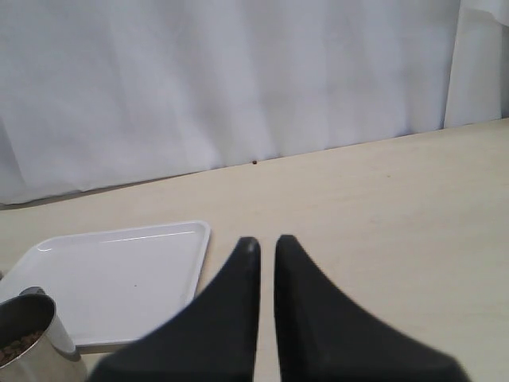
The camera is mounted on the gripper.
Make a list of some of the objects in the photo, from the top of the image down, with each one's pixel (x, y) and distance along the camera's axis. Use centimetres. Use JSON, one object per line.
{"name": "white tray", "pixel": [112, 287], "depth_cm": 45.8}
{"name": "silver metal cup", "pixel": [53, 357], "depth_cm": 31.4}

